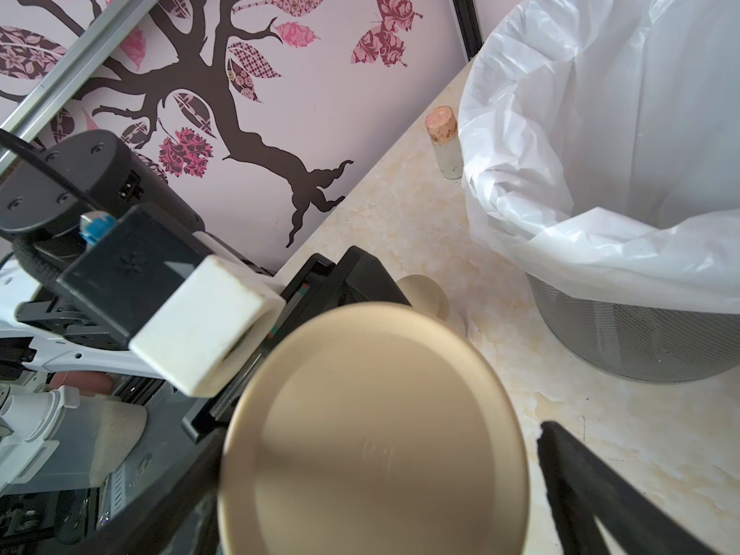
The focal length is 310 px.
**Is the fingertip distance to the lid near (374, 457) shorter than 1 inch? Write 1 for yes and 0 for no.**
1

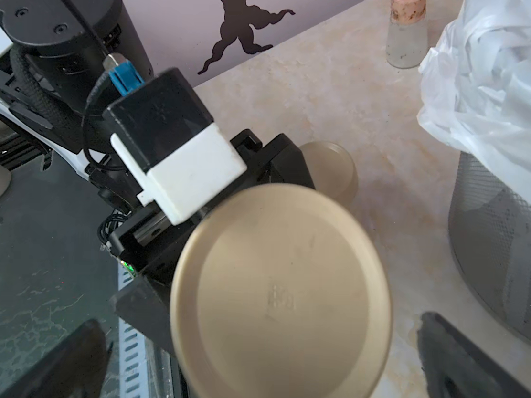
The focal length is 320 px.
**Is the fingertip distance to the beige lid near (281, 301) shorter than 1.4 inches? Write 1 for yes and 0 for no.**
1

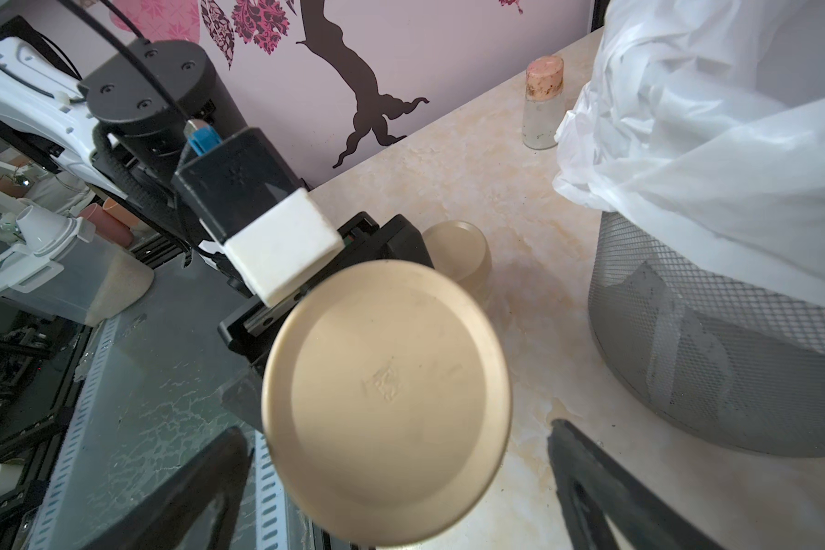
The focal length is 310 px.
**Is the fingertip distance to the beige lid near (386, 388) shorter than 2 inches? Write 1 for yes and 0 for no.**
1

